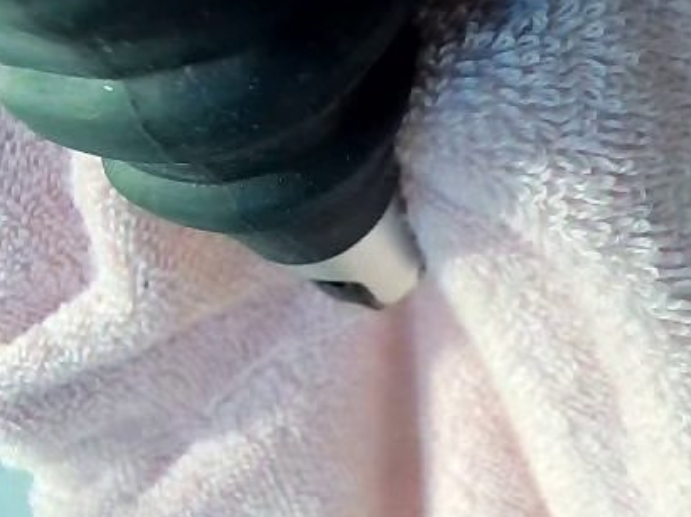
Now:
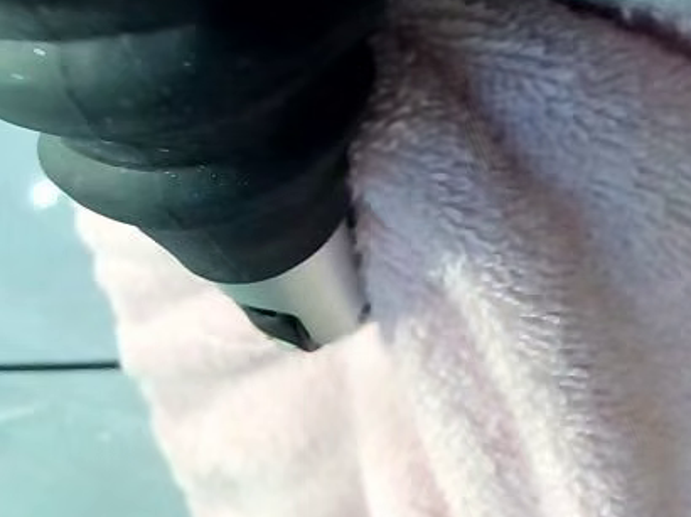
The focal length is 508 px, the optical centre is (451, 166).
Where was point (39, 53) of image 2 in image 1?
moved
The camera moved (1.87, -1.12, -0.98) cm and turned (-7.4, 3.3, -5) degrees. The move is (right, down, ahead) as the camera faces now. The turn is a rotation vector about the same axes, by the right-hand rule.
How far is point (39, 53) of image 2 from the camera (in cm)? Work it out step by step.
In image 1: it moved, so can't triangulate
Estimated depth ≈ 4.5 cm
